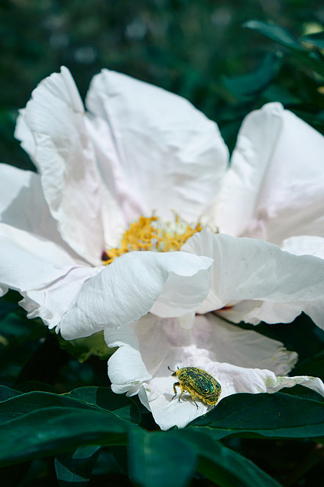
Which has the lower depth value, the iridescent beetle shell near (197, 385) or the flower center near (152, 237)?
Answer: iridescent beetle shell
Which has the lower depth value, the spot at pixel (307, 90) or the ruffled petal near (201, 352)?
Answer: ruffled petal near (201, 352)
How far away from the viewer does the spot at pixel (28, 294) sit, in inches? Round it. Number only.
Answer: 10
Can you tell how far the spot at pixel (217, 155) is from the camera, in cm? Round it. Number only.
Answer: 35
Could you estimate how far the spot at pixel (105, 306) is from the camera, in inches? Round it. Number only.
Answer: 10
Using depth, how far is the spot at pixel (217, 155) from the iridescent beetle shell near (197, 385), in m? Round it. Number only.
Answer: 0.13
